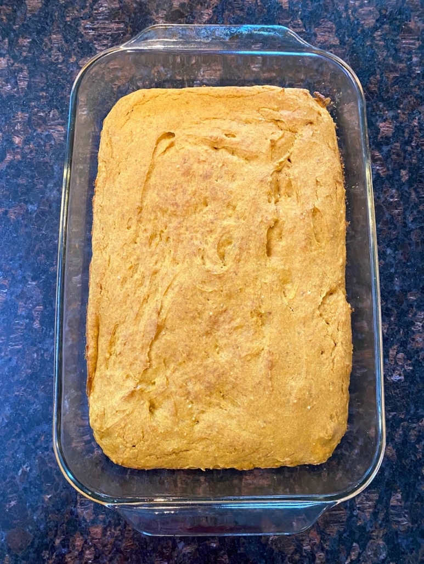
Tell me the distance from the viewpoint to the glass baking dish at (366, 389). Report lengths in inches.
=> 16.9 in.
Estimate the camera's range to the glass dish handle at (222, 518). Report lengths in inches.
=> 16.8 in.
Distance of the spot at pixel (324, 80) from camera < 8 in?
=> No.
Find the distance between the spot at pixel (330, 339) and the camera. Report lengths in inches.
=> 16.3 in.
the depth at the spot at pixel (106, 448) in inches?
=> 16.4 in.
I want to know how far the spot at pixel (411, 383) is from the camera. Report lengths in inches.
=> 18.1 in.
